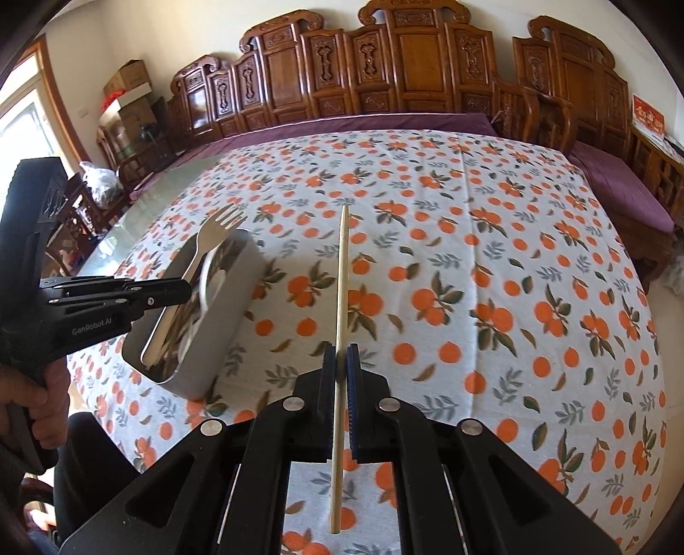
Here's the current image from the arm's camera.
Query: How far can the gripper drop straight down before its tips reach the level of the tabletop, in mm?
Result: 100 mm
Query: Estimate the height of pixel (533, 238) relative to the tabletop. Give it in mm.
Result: 0 mm
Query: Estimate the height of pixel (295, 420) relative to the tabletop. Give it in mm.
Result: 144 mm
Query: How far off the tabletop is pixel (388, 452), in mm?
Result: 140 mm
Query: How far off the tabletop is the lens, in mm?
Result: 222 mm
